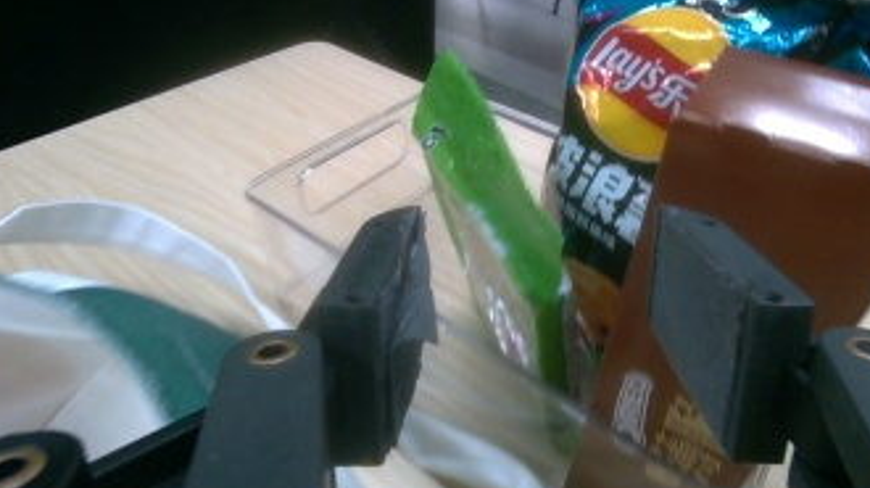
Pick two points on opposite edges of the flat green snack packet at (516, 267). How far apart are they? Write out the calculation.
Real span ≈ 13.5 cm
Edges: (441, 57), (560, 389)
Apparent span = √((560 − 441)² + (389 − 57)²) = 353 px
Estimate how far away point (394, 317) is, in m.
0.077
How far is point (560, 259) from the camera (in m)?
0.164
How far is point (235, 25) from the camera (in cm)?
128.9
